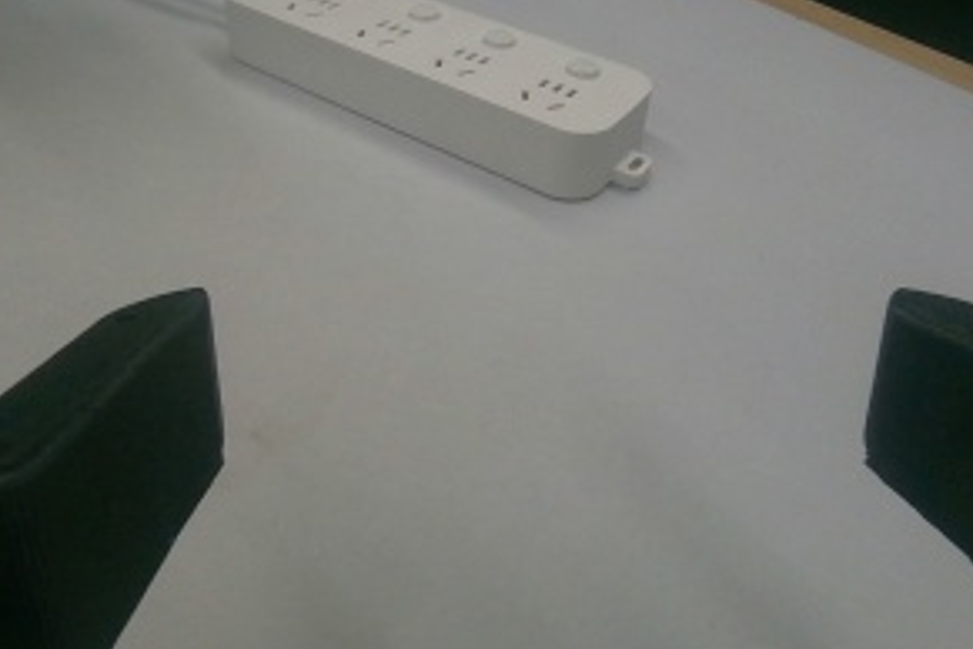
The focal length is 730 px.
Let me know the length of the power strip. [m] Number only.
0.196

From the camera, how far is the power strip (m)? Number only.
0.280

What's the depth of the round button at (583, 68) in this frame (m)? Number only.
0.305

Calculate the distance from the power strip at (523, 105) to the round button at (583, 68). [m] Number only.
0.043

